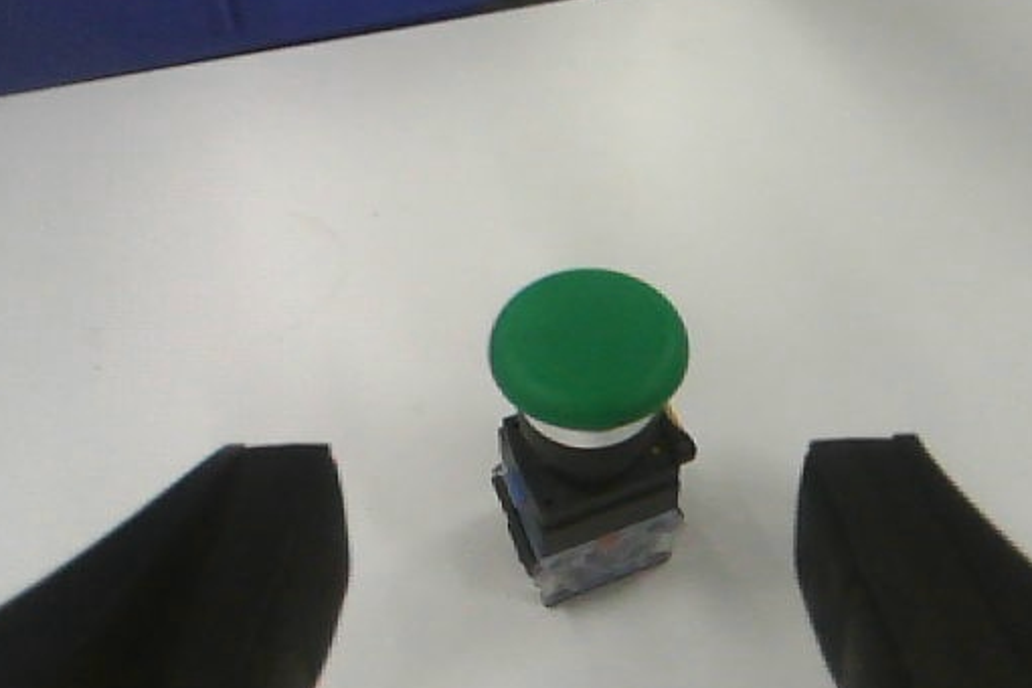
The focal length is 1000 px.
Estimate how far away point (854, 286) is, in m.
0.297
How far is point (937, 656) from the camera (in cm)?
7.7
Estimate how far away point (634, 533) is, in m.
0.219
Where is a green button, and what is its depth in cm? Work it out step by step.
Pixel: (587, 353)
Edge pixels: (490, 350), (686, 350)
Size in the image = 686 - 490 = 196 px
Physical size: about 3.7 cm
Depth = focal length * physical size / size in the image = 1000 * 3.7 / 196 = 18.9 cm
